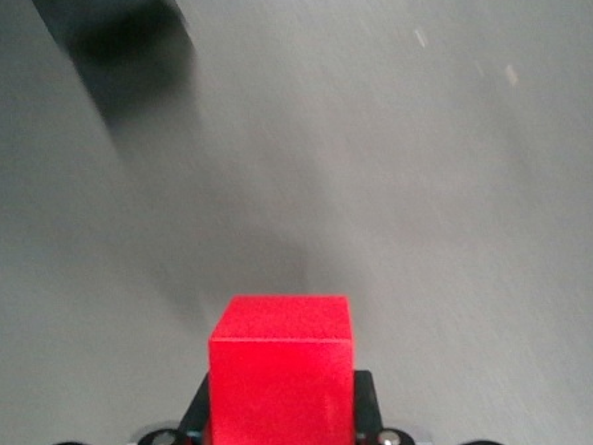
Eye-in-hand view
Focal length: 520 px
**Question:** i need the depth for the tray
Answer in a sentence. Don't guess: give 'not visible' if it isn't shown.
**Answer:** not visible

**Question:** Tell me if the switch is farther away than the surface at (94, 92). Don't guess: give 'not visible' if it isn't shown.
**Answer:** not visible

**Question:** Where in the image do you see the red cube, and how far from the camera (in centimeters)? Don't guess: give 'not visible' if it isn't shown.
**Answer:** (280, 383), 12.5 centimetres

